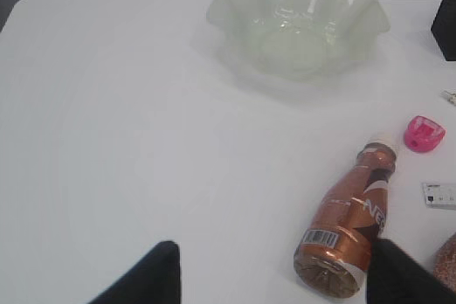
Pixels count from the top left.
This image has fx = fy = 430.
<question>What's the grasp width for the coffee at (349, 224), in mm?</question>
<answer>52mm</answer>
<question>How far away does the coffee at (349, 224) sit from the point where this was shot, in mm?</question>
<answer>339mm</answer>
